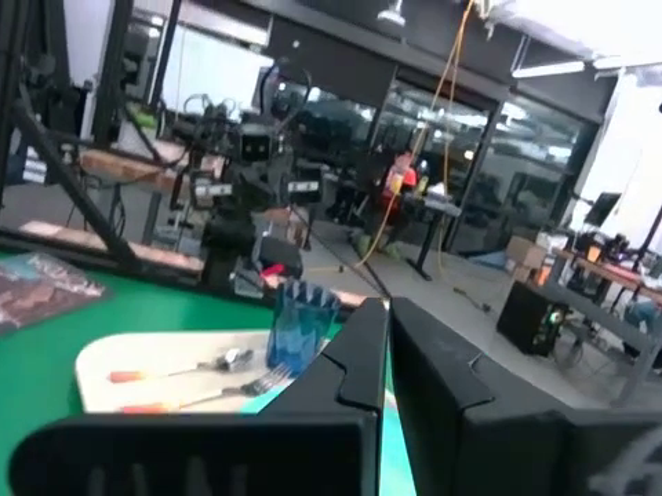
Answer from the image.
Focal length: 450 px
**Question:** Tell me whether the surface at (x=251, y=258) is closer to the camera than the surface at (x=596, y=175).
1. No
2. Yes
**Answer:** 2

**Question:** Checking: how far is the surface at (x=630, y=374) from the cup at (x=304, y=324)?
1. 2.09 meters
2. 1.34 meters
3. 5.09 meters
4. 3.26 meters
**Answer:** 4

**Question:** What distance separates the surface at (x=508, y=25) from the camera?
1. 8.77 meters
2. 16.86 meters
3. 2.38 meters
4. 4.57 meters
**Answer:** 4

